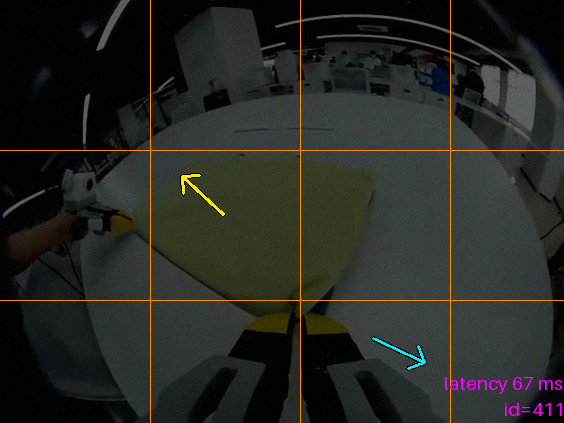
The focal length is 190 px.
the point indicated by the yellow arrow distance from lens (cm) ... 33.5
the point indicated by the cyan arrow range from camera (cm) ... 8.1
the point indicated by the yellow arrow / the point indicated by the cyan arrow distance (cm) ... 46.0
